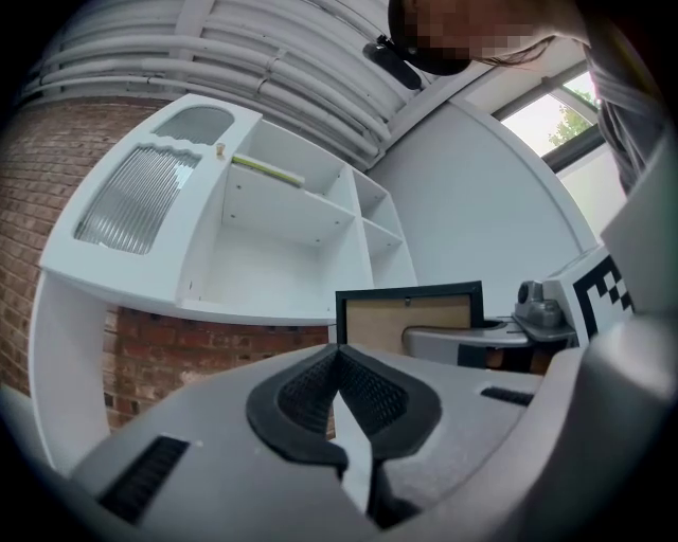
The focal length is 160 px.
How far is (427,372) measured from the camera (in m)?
0.065

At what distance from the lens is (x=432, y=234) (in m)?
0.890

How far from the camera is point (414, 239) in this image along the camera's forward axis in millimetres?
985

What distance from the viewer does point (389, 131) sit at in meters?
1.111

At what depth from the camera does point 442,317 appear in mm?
125

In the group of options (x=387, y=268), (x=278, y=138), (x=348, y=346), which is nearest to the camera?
(x=348, y=346)

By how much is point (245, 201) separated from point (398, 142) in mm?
1516

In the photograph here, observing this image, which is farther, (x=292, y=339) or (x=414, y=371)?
(x=292, y=339)

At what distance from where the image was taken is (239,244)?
0.479 meters

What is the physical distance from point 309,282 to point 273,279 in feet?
0.450

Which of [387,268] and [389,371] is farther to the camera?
[387,268]

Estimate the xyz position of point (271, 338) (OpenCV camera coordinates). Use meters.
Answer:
(-0.232, 0.237, 0.503)

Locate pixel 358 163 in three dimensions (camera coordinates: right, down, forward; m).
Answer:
(0.171, -0.927, 1.232)

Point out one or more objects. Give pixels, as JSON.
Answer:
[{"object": "ribbed glass door", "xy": [137, 196]}]

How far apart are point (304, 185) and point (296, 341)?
0.683m

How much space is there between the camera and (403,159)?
1.139m

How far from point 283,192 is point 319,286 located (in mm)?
362

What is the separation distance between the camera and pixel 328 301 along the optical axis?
547 millimetres
